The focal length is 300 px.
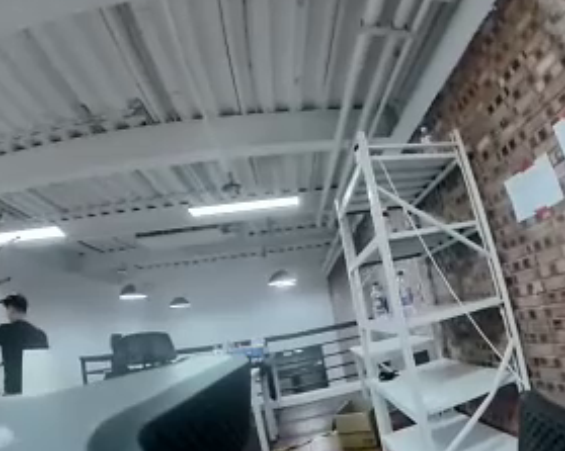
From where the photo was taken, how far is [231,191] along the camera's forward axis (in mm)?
3175

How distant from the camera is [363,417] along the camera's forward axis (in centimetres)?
208.4

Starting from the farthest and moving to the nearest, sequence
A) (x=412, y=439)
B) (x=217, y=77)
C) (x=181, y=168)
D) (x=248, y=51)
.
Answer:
(x=181, y=168) > (x=217, y=77) > (x=248, y=51) > (x=412, y=439)

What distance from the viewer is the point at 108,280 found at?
20.148ft

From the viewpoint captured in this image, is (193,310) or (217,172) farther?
(193,310)

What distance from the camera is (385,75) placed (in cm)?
185.1

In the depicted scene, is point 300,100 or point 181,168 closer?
point 300,100

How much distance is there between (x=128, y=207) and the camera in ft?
14.909

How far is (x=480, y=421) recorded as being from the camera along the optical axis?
4.979 ft

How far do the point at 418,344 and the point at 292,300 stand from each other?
3720 millimetres

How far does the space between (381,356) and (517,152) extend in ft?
5.582

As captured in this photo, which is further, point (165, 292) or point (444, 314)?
point (165, 292)

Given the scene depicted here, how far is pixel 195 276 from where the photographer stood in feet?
19.697

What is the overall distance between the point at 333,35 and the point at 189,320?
210.86 inches

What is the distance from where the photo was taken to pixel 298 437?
2.693m

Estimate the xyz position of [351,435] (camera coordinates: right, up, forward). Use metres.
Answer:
(0.443, -1.662, 2.120)

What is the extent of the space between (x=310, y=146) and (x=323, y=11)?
1.207m

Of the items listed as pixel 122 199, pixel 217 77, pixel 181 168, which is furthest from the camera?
pixel 122 199

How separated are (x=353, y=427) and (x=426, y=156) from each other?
2.078m

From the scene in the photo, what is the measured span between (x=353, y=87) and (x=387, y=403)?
2874 millimetres

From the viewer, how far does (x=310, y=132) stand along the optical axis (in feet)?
8.968

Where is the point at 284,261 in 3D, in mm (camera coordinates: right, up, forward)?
(26, -689, 5917)

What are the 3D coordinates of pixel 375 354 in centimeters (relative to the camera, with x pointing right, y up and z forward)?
(63.8, -96.3, 208.4)
